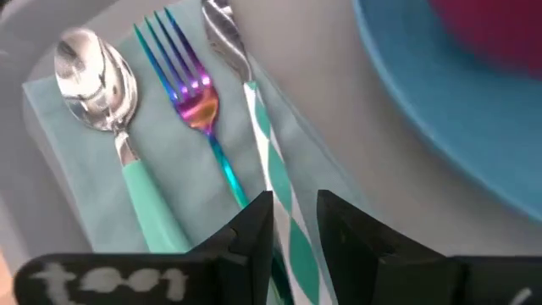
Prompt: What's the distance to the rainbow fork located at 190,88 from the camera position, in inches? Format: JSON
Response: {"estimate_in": 5.7}

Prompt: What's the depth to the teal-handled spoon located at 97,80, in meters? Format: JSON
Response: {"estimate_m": 0.145}

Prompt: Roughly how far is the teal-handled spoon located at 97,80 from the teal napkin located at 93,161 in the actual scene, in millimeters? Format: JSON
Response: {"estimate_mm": 43}

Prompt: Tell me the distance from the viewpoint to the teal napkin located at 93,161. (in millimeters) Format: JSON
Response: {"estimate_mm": 145}

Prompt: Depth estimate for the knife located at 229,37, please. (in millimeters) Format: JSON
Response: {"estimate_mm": 149}

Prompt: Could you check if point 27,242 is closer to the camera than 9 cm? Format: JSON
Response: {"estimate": false}

